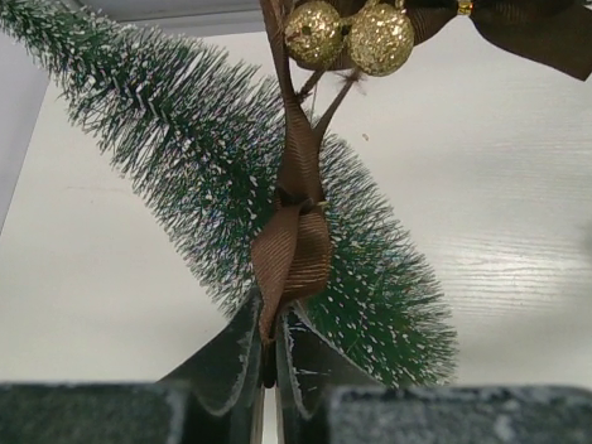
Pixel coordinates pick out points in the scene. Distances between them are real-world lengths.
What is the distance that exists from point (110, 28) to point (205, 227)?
85 mm

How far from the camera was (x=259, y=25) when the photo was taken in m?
0.659

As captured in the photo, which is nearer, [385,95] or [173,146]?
[173,146]

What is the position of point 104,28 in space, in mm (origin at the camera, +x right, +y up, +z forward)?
(-73, 74, 186)

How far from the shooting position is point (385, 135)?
535mm

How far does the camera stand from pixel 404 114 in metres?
0.537

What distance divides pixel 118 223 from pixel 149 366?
0.182 metres

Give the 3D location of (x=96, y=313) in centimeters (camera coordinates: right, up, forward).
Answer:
(-23.6, -10.8, 56.8)

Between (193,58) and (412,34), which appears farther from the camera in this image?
(193,58)

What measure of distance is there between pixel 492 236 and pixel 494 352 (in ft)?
0.352

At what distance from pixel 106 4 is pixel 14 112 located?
22.3 cm

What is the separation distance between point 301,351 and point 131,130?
0.128 m

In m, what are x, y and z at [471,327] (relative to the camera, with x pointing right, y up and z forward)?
(0.159, -0.096, 0.450)

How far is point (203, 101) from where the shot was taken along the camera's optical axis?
0.200 meters

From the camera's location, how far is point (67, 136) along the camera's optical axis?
0.673 meters

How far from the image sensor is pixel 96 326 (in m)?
0.563

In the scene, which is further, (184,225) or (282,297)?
(184,225)

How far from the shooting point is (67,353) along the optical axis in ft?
1.846

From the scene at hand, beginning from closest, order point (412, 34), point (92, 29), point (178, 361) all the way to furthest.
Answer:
point (412, 34)
point (92, 29)
point (178, 361)

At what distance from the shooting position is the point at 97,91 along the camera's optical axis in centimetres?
18.2

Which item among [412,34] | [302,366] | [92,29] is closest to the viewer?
[302,366]

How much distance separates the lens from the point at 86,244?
60.4 cm

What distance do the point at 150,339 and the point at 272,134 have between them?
1.299ft
